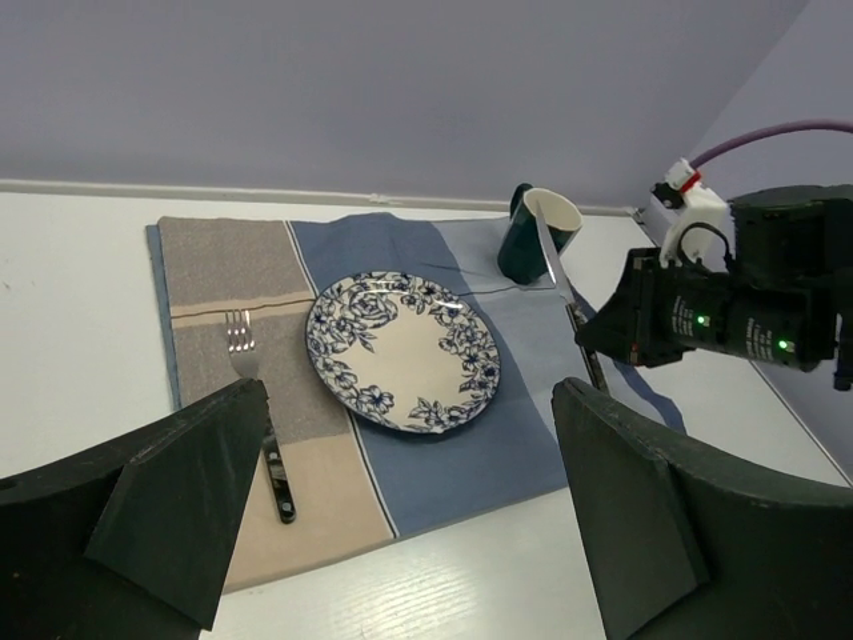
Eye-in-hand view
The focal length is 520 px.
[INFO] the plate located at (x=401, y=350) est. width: 21.3 centimeters
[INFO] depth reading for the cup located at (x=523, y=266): 69.4 centimeters
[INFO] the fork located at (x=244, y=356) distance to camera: 50.2 centimeters
